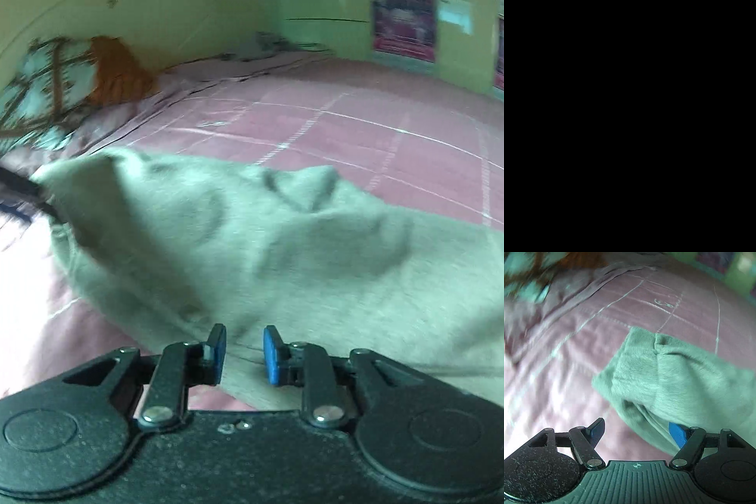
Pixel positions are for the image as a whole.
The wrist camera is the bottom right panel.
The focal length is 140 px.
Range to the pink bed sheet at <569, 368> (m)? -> Approximately 0.241m
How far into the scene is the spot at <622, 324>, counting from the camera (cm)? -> Approximately 29.4cm
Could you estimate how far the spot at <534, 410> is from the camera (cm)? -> Approximately 19.8cm
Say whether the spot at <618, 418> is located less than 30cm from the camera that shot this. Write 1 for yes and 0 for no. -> 1
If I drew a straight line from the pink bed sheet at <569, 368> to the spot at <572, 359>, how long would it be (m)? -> Approximately 0.018m
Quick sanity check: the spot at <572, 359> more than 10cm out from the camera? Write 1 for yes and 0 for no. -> 1
